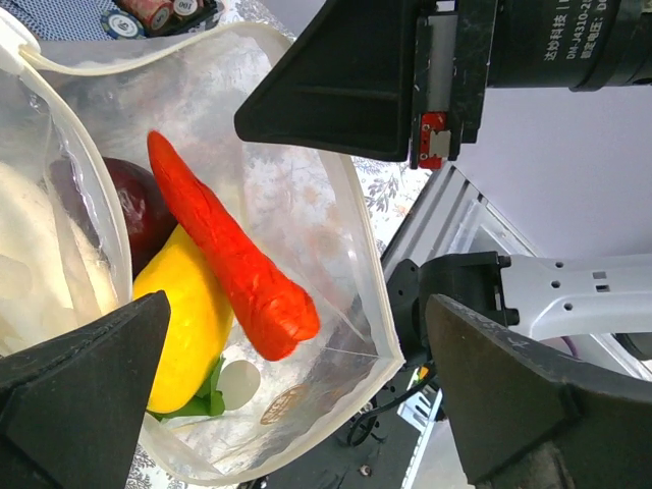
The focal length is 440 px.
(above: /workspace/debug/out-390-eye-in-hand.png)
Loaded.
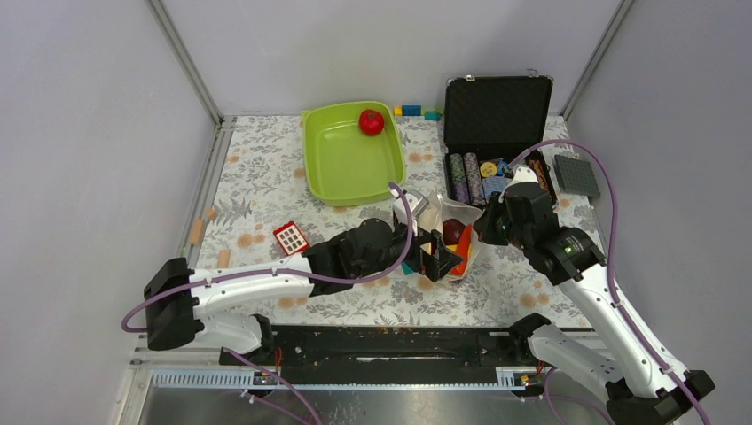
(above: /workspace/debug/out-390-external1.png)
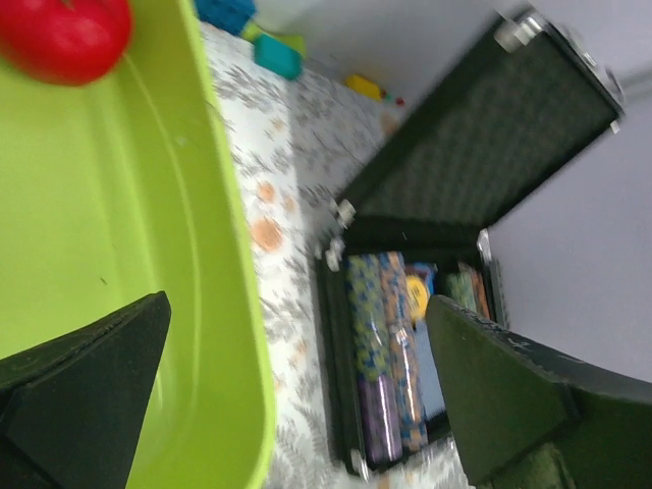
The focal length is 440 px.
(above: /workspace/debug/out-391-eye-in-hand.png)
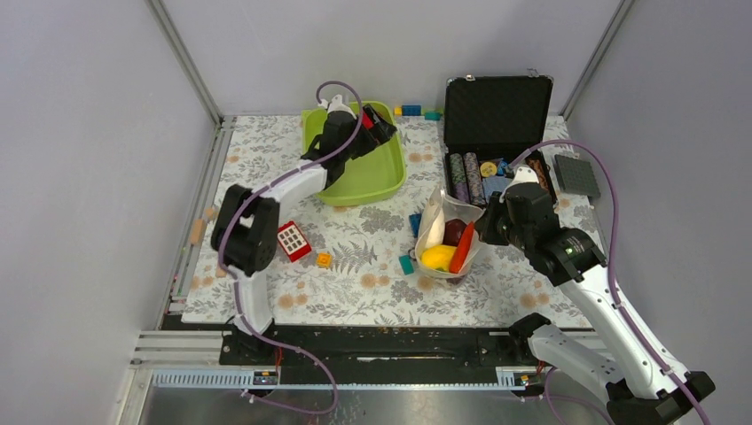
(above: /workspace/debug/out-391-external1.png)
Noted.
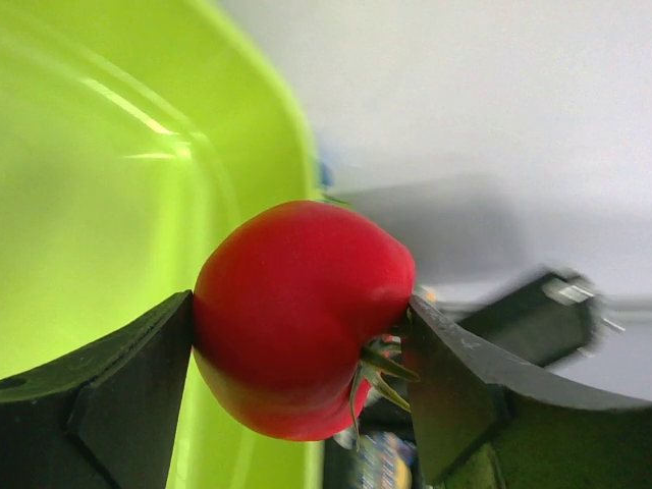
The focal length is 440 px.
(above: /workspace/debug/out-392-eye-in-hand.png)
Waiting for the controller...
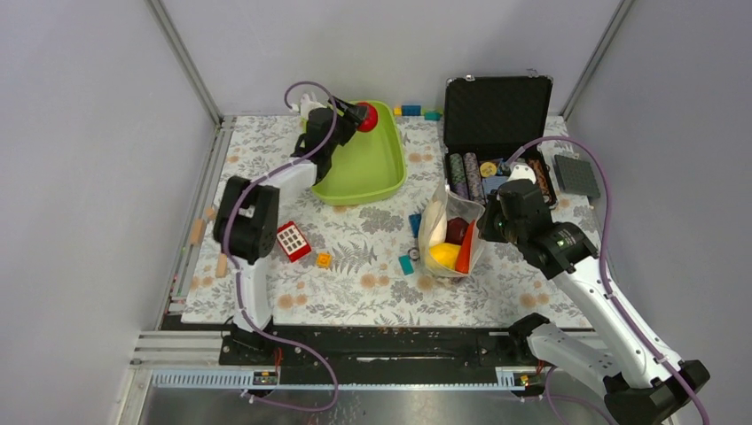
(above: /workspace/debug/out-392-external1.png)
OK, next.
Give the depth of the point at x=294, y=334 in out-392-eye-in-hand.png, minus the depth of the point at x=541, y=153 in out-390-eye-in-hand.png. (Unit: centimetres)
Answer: -48.5 centimetres
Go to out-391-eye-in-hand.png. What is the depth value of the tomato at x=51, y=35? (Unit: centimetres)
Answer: 20.8 centimetres
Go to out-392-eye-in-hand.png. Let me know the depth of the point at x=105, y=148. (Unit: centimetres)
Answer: 24.2 centimetres
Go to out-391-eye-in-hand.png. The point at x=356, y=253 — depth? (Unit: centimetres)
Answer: 39.3 centimetres
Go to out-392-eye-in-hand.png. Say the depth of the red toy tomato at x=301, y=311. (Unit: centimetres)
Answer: 11.9 centimetres
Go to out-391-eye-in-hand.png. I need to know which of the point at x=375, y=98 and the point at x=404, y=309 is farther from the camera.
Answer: the point at x=375, y=98
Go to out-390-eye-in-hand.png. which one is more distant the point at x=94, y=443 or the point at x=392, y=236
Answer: the point at x=392, y=236
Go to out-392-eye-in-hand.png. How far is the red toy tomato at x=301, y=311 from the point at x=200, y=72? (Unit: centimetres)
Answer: 17.4 centimetres
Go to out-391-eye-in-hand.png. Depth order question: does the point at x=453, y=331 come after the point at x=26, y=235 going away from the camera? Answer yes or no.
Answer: no
